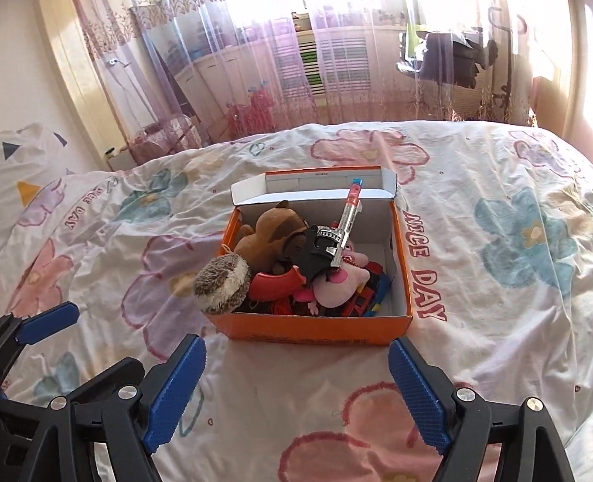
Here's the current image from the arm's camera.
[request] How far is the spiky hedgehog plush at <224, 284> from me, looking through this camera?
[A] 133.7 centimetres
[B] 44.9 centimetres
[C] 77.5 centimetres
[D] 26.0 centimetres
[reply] D
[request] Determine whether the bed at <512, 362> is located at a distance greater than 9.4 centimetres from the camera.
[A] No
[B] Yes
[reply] B
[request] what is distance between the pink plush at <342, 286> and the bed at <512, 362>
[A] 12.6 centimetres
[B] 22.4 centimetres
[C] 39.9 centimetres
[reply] B
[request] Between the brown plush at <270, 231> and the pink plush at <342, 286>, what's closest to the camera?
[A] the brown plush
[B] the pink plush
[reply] B
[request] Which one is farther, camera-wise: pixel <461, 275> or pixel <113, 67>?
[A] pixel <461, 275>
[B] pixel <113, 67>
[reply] B
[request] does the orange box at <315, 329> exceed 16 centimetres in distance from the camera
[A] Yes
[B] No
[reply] A
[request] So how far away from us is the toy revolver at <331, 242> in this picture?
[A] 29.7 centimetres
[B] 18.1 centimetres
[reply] A
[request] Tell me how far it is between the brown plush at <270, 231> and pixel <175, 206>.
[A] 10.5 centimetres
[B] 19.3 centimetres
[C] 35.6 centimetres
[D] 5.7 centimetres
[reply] C
